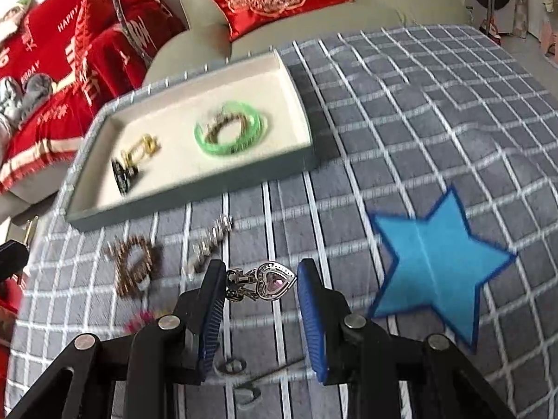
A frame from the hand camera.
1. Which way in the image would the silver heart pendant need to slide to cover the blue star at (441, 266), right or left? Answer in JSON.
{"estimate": "right"}
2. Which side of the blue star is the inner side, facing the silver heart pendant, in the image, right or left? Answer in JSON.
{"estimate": "left"}
